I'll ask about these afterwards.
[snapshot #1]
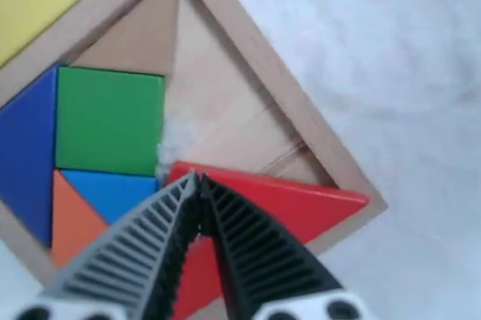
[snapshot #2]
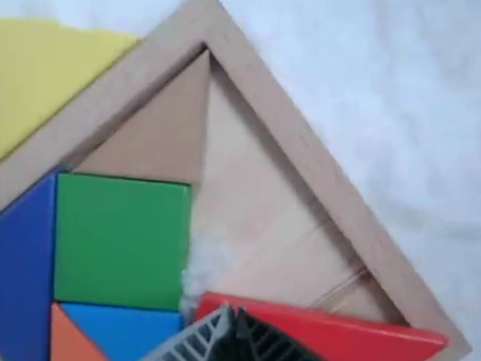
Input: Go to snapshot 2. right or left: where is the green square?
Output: left
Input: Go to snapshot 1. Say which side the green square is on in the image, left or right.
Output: left
